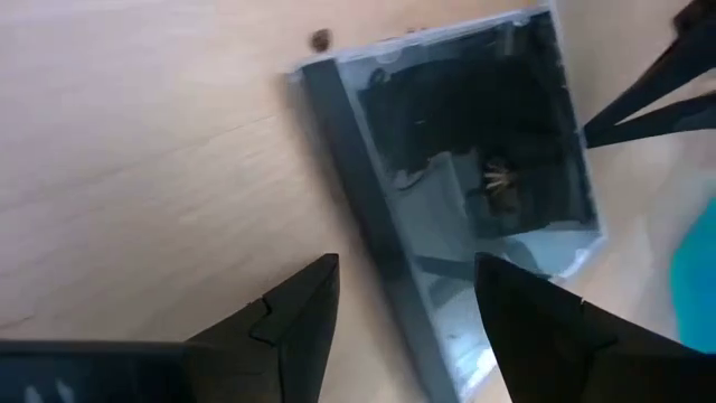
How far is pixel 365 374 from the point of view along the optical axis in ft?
0.379

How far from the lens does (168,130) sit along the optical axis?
3.36 inches

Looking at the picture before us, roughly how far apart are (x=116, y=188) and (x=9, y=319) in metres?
0.031

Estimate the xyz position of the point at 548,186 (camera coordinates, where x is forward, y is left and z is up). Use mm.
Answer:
(173, -90, 9)

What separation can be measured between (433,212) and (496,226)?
0.120 feet

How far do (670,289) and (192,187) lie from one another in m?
0.345

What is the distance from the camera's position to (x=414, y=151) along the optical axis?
12.5 centimetres

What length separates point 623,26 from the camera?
0.238 m

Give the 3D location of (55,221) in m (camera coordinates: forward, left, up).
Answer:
(0.073, 0.063, -0.003)

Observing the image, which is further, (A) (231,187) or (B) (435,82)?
(B) (435,82)

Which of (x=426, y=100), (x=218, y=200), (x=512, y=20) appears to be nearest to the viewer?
(x=218, y=200)

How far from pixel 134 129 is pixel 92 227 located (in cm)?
2.3

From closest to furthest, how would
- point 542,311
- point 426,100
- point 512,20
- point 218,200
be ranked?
point 542,311, point 218,200, point 426,100, point 512,20

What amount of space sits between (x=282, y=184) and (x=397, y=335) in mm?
65

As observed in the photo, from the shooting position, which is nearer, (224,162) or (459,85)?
(224,162)

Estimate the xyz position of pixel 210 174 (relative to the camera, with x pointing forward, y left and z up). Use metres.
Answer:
(0.091, 0.038, 0.008)

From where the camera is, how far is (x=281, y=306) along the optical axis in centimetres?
7.1

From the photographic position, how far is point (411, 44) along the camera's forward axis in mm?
126

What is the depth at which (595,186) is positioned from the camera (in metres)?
0.208

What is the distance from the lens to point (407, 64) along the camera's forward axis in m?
0.124

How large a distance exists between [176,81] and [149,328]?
0.058 metres

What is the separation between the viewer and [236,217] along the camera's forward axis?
0.094 m

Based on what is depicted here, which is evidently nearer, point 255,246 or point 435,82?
point 255,246
